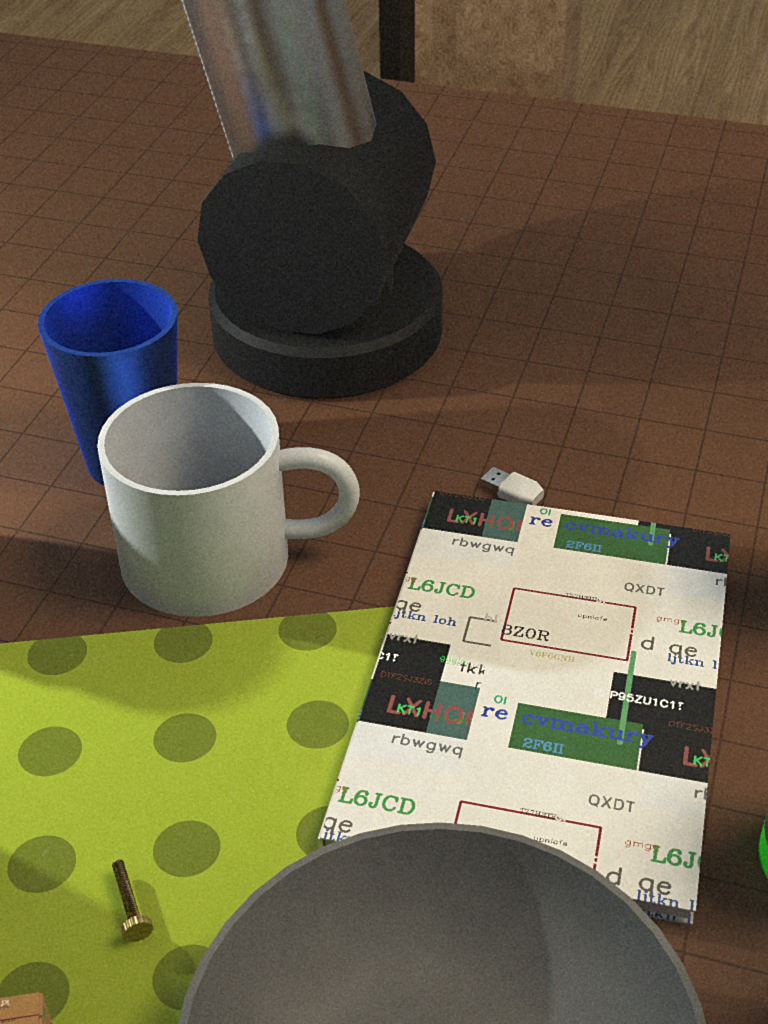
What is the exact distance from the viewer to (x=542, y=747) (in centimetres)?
60.8

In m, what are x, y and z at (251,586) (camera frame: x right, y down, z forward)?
(-0.063, 0.036, 0.684)

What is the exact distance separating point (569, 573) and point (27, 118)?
625 mm

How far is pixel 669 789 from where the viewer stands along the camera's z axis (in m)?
0.59

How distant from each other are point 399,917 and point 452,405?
34.1cm

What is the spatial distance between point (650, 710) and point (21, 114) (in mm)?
720

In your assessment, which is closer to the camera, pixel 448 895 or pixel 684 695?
pixel 448 895

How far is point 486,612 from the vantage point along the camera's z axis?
66.9cm

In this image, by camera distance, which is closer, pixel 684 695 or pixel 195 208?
pixel 684 695

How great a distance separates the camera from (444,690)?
2.077 ft

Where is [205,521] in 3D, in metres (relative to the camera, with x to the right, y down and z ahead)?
(-0.080, 0.004, 0.645)

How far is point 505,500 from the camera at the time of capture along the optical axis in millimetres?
744

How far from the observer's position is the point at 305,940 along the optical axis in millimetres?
529

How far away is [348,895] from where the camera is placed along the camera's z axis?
1.767 feet

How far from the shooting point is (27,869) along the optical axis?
578 millimetres

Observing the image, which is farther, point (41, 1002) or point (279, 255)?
point (279, 255)

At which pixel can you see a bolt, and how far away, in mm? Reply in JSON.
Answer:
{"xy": [135, 920], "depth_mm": 546}

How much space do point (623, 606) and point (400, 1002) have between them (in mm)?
224

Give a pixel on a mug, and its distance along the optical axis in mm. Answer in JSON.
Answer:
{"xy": [217, 524], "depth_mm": 649}
